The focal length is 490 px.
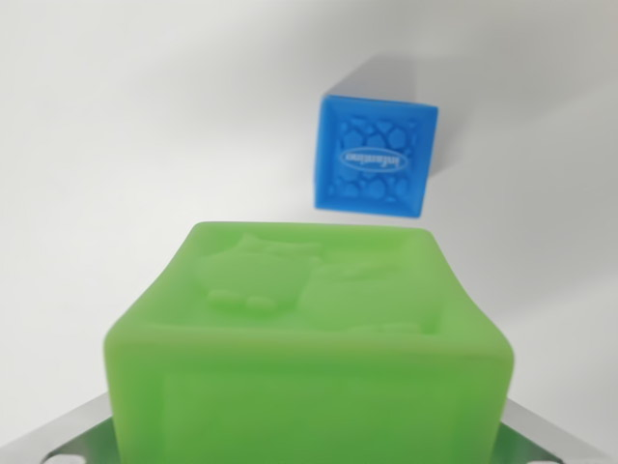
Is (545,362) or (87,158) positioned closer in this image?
(87,158)

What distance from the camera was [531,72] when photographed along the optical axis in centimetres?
26.7

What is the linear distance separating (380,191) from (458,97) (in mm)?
80

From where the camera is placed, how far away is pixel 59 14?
260 mm

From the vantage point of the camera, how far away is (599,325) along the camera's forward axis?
311 millimetres

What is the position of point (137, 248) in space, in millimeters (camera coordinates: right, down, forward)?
(-108, 9, 298)

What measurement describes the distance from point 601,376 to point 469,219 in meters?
0.142

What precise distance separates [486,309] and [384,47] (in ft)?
0.555

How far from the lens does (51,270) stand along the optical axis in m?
0.302

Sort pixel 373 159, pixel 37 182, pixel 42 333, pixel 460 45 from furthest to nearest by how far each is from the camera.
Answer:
pixel 42 333
pixel 37 182
pixel 460 45
pixel 373 159

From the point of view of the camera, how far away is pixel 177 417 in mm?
73

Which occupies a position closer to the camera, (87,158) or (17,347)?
(87,158)

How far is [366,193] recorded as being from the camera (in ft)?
0.777

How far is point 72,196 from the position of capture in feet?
0.947

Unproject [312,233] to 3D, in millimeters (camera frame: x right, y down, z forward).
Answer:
(-1, 0, 99)

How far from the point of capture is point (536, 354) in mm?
317

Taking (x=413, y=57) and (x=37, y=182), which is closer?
(x=413, y=57)

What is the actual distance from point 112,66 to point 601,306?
321 mm

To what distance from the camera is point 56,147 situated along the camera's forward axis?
0.919 feet

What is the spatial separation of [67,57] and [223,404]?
25.8 centimetres

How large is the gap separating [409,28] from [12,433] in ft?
1.195

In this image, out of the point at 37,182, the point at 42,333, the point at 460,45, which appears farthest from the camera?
the point at 42,333

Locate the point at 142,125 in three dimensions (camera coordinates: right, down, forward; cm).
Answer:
(-9.7, -6.1, 27.6)
